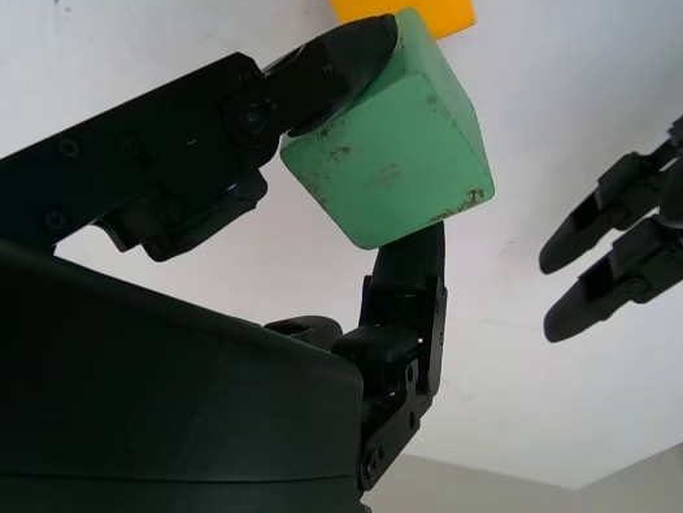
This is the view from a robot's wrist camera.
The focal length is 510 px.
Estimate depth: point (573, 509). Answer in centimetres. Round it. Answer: 88 centimetres
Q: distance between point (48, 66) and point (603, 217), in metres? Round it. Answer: 0.36 metres
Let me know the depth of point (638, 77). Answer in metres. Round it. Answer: 0.32 metres
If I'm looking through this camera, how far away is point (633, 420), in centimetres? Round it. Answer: 67 centimetres
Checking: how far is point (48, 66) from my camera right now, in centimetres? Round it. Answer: 31 centimetres
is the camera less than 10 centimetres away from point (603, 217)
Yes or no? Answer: no
